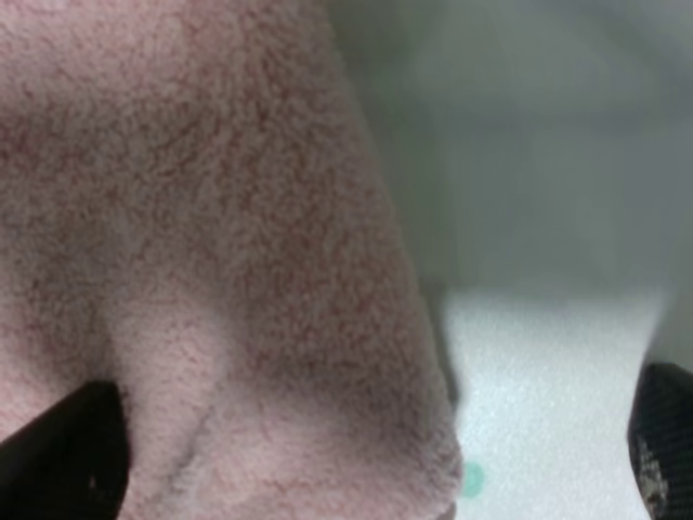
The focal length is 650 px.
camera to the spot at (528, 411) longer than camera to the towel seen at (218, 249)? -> yes
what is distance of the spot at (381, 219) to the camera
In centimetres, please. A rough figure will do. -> 11 cm
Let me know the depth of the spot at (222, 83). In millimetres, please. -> 96 mm
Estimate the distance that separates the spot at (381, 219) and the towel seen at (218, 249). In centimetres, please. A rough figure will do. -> 3 cm
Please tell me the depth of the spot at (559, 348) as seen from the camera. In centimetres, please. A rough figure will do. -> 13 cm
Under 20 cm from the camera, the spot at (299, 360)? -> yes
